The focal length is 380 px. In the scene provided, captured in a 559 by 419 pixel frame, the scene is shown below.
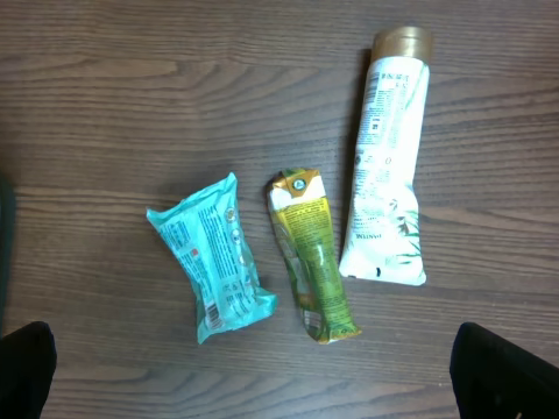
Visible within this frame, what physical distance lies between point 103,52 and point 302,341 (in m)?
0.325

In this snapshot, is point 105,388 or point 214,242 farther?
point 105,388

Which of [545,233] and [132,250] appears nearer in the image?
[132,250]

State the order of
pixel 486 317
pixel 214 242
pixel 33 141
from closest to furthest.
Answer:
pixel 214 242 → pixel 33 141 → pixel 486 317

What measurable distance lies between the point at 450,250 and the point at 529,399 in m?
0.310

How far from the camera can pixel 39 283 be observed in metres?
0.333

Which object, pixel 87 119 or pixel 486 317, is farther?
pixel 486 317

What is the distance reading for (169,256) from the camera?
13.41 inches

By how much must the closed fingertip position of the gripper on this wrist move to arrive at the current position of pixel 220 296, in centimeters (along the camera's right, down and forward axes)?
(-4.0, 3.8, 21.8)

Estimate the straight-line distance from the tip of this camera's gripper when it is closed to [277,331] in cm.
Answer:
26.4

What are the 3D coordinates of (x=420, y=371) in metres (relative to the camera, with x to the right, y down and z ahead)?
(0.128, 0.148, 0.355)

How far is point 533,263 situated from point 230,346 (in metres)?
0.287

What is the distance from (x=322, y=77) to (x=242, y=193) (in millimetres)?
129

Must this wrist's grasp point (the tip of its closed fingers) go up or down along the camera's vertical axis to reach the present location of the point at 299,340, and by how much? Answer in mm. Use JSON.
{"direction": "down", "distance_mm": 86}

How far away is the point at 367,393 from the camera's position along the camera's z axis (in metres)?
0.352

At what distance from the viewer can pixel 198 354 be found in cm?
34.2

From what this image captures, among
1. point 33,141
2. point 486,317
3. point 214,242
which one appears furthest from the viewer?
point 486,317

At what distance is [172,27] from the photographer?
1.125ft

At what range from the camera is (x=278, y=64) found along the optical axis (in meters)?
0.349

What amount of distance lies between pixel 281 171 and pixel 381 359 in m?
0.194

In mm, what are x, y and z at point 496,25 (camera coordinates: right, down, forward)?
(197, -169, 362)

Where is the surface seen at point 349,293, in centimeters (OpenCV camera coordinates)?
(6.3, 7.7, 35.1)

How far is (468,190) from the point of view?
359 millimetres

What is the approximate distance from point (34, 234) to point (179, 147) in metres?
0.159

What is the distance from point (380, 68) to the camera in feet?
1.026

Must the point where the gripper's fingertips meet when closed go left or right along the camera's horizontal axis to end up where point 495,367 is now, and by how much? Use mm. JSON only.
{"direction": "right", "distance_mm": 51}

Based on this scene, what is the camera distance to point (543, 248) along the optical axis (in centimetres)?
36.3
